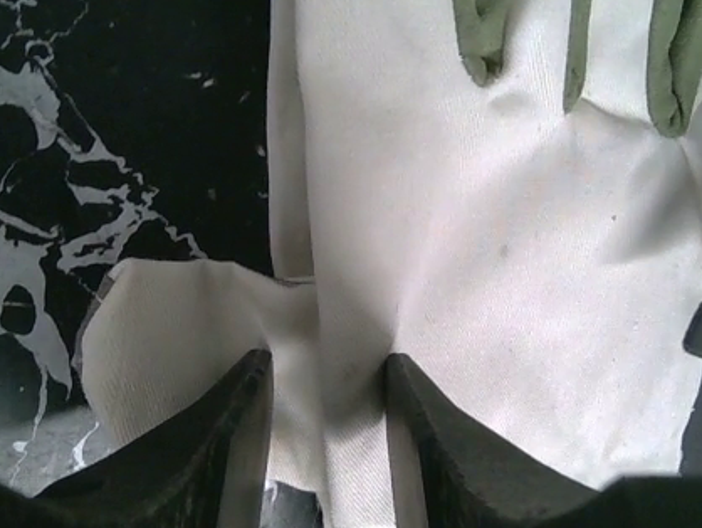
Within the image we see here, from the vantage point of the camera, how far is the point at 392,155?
0.457 feet

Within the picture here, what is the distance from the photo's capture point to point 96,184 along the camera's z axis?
0.12 metres

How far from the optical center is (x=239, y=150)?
138 mm

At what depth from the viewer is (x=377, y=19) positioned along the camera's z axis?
0.427 ft

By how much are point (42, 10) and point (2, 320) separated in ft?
0.19

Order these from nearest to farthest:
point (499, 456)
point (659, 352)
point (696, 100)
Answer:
1. point (499, 456)
2. point (696, 100)
3. point (659, 352)

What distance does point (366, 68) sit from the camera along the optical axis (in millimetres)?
132

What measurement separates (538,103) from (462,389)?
0.07 m

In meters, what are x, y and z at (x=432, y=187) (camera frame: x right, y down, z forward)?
(0.018, -0.017, 0.146)

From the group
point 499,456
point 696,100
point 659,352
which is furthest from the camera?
point 659,352

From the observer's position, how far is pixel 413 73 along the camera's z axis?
0.14 metres

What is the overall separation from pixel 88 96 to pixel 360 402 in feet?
0.28

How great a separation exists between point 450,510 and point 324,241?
7.9 cm

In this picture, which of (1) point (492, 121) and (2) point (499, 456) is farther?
(1) point (492, 121)

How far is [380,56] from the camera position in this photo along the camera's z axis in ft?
0.43

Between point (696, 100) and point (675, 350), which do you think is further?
point (675, 350)

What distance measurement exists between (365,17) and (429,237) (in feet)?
0.16

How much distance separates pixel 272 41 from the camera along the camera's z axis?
13.3cm

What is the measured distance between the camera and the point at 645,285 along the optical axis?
18.2 cm

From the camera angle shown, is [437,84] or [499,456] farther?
[437,84]

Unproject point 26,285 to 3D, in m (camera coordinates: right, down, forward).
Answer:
(-0.062, 0.004, 0.124)

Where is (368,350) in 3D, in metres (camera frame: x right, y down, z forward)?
(0.004, 0.019, 0.144)

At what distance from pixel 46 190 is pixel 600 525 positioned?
0.11 metres
